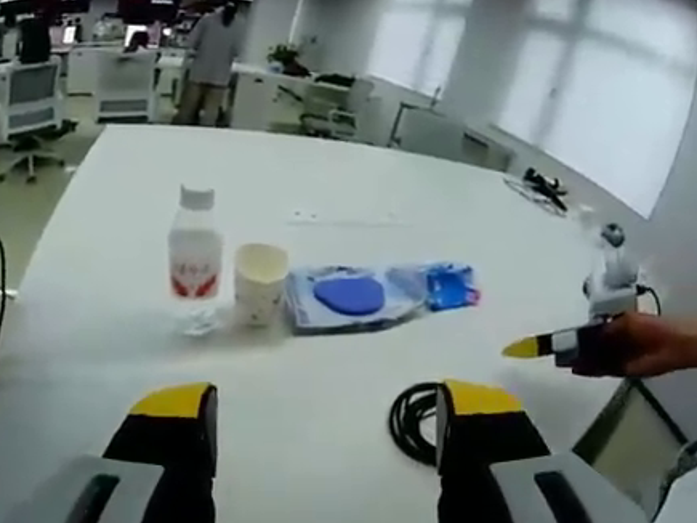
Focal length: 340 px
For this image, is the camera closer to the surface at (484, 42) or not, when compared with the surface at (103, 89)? no
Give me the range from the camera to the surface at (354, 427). 32.9 cm
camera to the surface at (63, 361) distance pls 26.0 cm
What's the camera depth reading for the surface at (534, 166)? 251.4 cm
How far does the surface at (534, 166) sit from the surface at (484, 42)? 139.4 cm
